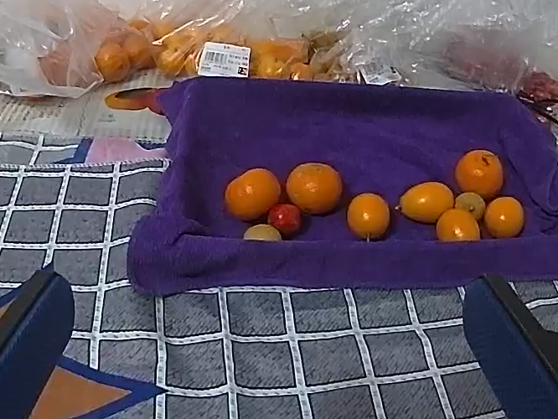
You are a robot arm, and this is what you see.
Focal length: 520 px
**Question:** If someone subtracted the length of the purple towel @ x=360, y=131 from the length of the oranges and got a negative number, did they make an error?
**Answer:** No

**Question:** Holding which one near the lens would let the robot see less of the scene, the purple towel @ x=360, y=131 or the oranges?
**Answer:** The purple towel

